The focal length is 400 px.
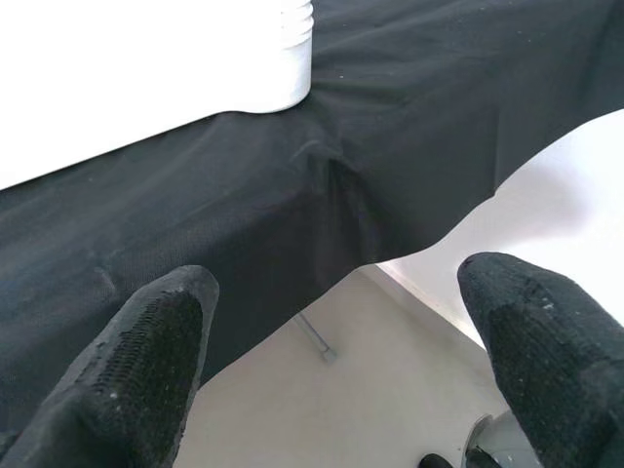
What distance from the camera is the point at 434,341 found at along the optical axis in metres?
0.888

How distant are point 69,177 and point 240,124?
0.334ft

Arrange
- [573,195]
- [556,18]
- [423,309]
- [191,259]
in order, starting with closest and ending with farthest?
[191,259], [556,18], [573,195], [423,309]

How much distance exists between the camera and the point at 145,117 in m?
0.234

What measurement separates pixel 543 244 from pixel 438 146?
41.5 cm

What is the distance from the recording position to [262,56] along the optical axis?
0.746ft

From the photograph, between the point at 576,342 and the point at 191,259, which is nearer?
the point at 576,342

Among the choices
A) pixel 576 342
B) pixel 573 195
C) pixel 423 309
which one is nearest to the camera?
pixel 576 342

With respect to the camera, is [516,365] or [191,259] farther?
[191,259]

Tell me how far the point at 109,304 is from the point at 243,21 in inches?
6.24

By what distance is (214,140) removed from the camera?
23.7 centimetres

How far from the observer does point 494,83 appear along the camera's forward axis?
29.0cm

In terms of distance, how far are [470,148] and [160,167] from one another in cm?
22.0

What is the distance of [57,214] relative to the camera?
20.2 cm

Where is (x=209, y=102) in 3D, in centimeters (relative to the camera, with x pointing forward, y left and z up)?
(24.5, 6.6, 8.0)

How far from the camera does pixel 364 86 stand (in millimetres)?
265

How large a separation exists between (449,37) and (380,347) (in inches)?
28.05

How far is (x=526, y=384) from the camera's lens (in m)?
0.073

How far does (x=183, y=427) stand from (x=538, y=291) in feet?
0.240

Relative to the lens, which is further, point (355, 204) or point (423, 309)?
point (423, 309)

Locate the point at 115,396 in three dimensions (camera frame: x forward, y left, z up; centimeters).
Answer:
(6.0, 3.1, -2.5)

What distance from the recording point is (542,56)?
0.313 m

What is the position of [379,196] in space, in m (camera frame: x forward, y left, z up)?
(0.262, -0.042, 0.024)
